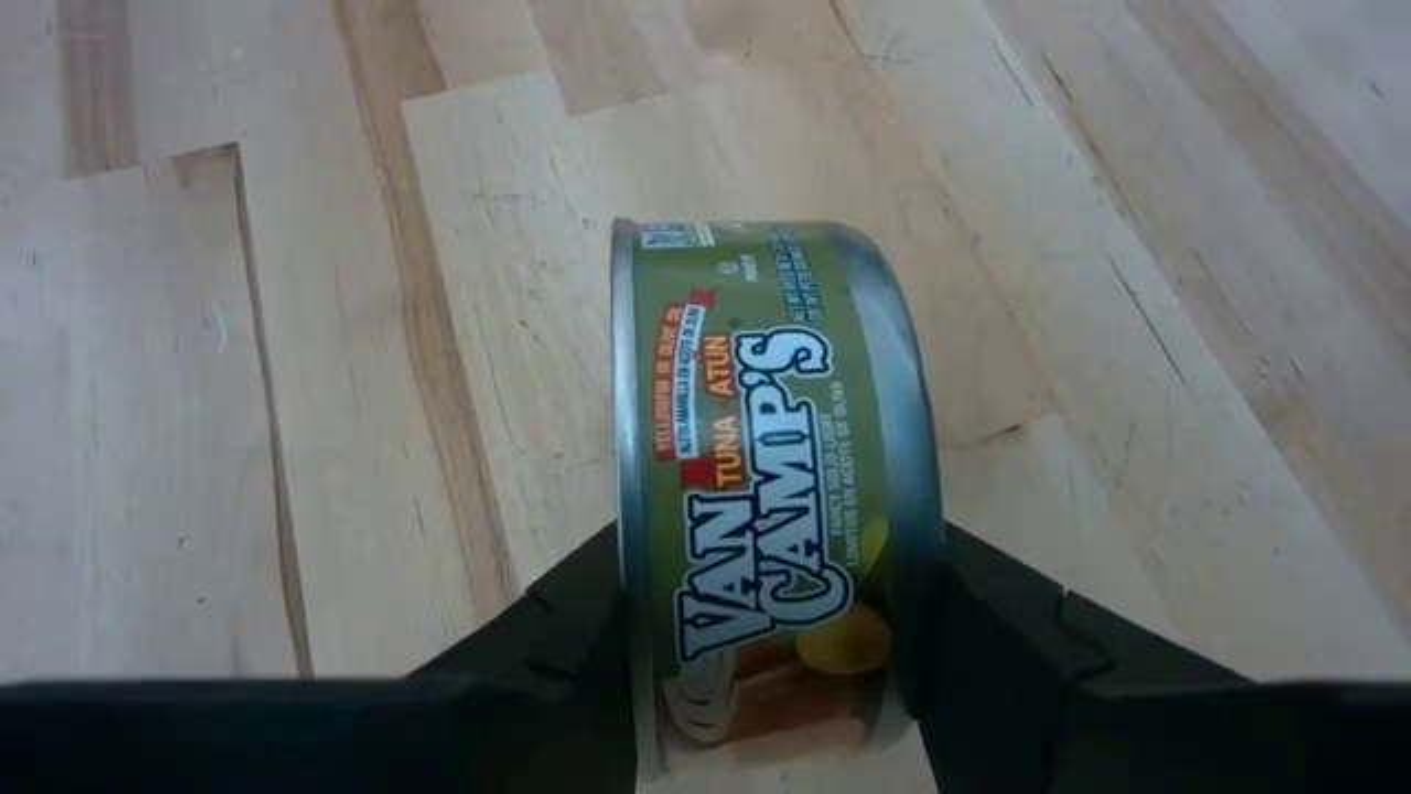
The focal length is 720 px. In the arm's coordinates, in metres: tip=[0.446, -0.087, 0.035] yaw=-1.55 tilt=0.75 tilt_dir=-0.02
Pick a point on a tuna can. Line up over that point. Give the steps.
Tuna can: at (777, 477)
Going straight down, the gripper lands at: (777, 528)
Offset right in the image ≈ -0.003 m
Offset up in the image ≈ -0.001 m
Image right, in the arm's axes = (cos(yaw), sin(yaw)) = (cos(-1.55), sin(-1.55)) = (0.021, -1.000)
Image up, in the arm's axes = (-sin(yaw), cos(yaw)) = (1.000, 0.021)
Move = offset right * image right + offset up * image up = -0.003 * (0.021, -1.000) + (-0.001) * (1.000, 0.021) = (-0.001, 0.003) m
New position = tip + move = (0.446, -0.087) + (-0.001, 0.003) = (0.445, -0.084) m
Length of the move = sqrt((-0.001)^2 + 0.003^2) = 0.003 m
Lined up to begin with (within 0.02 m)? 0.003 < 0.02, so yes
